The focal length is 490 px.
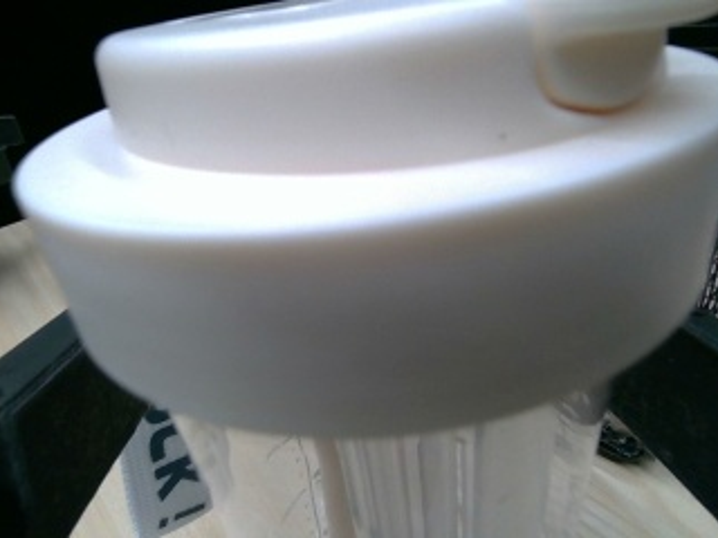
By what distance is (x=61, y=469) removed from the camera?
63mm

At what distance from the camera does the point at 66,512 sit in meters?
0.064

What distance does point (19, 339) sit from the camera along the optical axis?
1.029 feet

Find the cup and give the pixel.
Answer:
(393,279)

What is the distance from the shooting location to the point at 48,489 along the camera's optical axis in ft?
0.200

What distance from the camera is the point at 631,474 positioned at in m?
0.197

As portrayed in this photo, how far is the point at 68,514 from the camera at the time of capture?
6.5cm

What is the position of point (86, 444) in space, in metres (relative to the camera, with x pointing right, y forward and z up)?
(-0.040, 0.069, -0.026)

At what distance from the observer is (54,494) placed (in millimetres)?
62

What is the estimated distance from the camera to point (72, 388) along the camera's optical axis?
65mm
